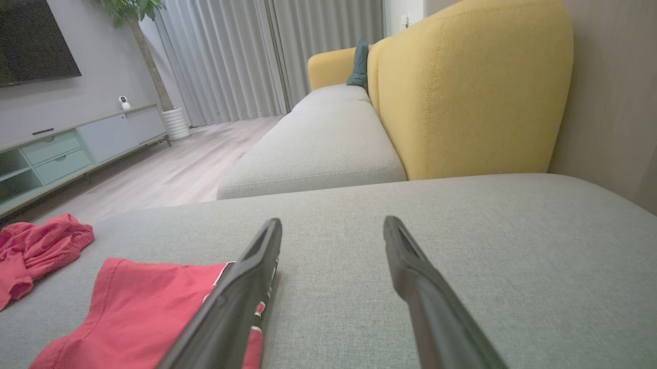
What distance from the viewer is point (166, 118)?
308.9cm

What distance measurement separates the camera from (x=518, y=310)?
0.231 meters

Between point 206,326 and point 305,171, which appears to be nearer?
point 206,326

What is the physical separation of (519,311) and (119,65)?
3.928 metres

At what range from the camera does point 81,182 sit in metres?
2.269

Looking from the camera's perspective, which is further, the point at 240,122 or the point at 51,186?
the point at 240,122

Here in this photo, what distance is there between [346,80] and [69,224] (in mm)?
2663

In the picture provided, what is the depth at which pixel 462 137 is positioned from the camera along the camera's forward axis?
1.807ft

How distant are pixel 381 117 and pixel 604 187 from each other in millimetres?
979

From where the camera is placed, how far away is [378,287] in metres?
0.274

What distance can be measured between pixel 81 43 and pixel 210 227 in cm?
333.4

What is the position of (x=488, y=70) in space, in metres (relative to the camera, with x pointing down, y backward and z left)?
(-0.263, -0.482, -0.311)

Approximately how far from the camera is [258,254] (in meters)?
0.087

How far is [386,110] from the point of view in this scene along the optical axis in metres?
1.088

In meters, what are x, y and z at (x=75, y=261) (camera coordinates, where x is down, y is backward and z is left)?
(0.099, -0.427, 0.446)

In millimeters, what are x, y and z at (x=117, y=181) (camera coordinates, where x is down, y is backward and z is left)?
(-199, -2113, 1804)

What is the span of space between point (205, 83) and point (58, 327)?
4.176 metres

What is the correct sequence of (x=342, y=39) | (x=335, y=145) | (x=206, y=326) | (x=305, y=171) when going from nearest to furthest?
1. (x=206, y=326)
2. (x=305, y=171)
3. (x=335, y=145)
4. (x=342, y=39)

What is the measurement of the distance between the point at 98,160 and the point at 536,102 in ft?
9.516

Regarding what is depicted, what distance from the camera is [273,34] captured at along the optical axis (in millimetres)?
3324

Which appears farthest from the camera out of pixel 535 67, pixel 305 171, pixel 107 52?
pixel 107 52

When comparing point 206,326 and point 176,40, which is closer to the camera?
point 206,326

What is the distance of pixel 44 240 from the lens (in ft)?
1.348
